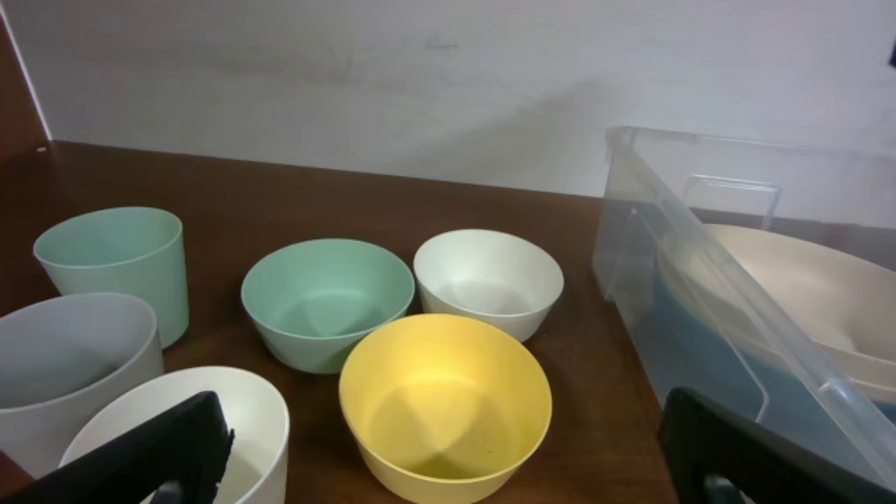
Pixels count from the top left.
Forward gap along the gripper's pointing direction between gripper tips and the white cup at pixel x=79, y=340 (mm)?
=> 122 mm
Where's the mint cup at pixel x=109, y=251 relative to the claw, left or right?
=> Left
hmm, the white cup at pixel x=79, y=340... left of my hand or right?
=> Left
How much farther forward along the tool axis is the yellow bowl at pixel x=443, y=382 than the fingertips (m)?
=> 0.167 m
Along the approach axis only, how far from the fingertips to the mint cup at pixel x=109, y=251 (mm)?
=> 209 mm
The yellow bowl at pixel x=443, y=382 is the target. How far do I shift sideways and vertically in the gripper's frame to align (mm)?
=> Left 4 mm; down 142 mm
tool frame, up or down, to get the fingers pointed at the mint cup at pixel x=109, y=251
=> Down
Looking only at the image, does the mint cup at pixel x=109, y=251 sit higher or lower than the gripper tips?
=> Higher
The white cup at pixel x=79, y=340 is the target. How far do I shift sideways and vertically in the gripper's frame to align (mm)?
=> Left 196 mm; down 75 mm
